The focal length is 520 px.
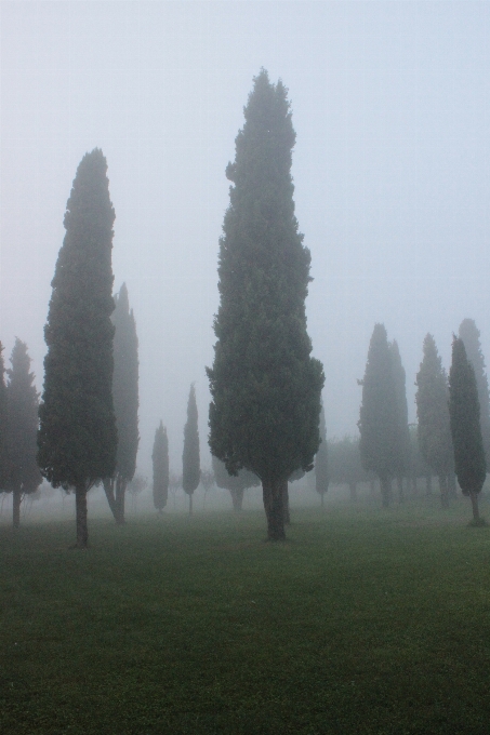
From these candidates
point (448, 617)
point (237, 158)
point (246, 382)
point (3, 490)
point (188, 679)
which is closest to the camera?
point (188, 679)

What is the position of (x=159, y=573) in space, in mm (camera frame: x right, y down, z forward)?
(-2237, 5395, 13492)

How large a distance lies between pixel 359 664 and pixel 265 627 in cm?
204

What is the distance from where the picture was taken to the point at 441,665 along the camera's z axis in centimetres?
693

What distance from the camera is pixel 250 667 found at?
7.04 metres

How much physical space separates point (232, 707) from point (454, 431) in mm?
22642

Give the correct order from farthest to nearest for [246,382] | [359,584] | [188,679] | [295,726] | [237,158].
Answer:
[237,158] → [246,382] → [359,584] → [188,679] → [295,726]

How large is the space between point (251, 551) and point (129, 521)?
978 inches

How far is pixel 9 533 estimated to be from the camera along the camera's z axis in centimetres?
2722

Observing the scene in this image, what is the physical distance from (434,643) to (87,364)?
53.8 feet

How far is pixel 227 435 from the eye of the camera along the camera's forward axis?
65.2 feet

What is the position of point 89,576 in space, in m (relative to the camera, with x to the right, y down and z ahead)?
(-4.08, 5.48, 13.50)

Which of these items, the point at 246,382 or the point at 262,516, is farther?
the point at 262,516

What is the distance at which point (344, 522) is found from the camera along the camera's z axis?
27688mm

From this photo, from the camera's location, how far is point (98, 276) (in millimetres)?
21719

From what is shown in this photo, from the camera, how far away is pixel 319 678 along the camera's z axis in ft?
21.9

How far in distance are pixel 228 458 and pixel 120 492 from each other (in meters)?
20.0

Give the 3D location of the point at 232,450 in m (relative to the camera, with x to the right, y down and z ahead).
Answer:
(-0.50, 3.22, 20.03)

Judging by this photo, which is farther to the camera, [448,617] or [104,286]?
[104,286]

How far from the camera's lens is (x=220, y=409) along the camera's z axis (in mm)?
20109

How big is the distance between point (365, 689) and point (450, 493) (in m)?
42.5

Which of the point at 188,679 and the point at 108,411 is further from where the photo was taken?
the point at 108,411

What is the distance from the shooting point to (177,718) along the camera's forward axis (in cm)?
586
